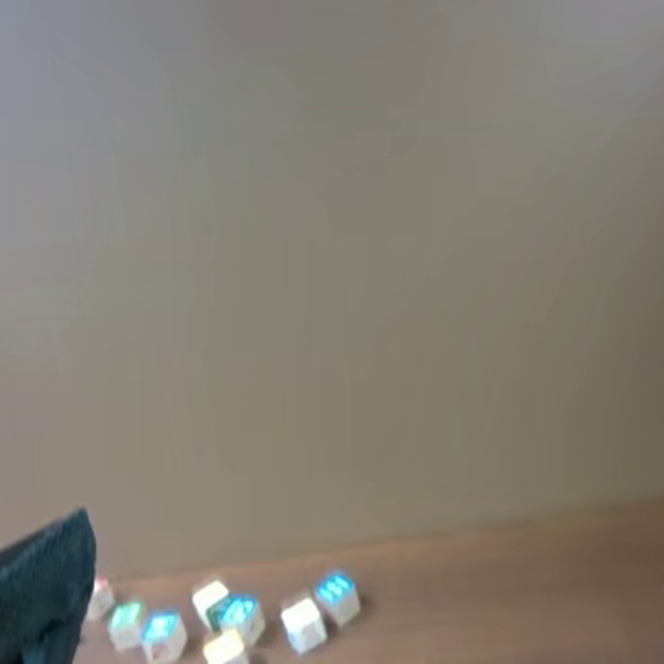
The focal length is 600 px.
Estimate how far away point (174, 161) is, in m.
0.565
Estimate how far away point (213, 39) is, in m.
0.525
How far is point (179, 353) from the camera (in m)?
0.632
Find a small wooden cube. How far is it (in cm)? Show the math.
Location: (338, 598)
Edge pixels: (325, 579), (354, 617)
Size in the image = √((354 − 325)² + (617 − 579)²) = 48 px
True size ≈ 4.6 cm
Depth = focal length × true size / size in the image = 600 × 4.6 / 48 = 57.5 cm
